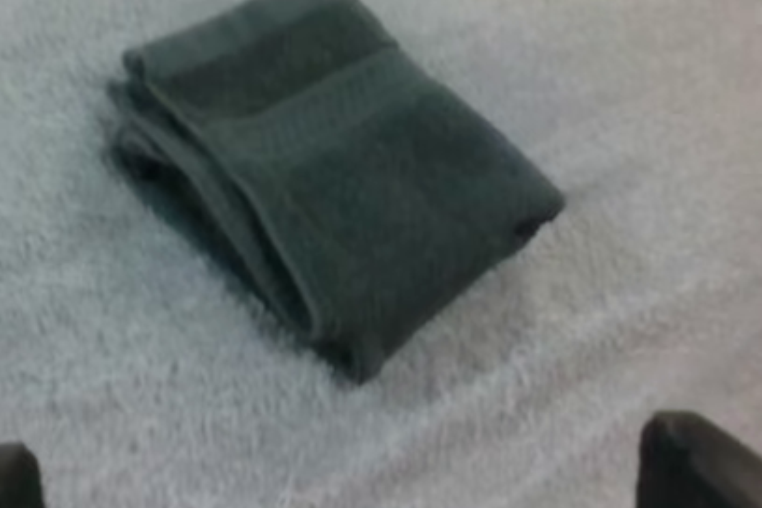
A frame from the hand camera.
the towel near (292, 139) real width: 15.0 cm
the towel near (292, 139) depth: 43.5 cm
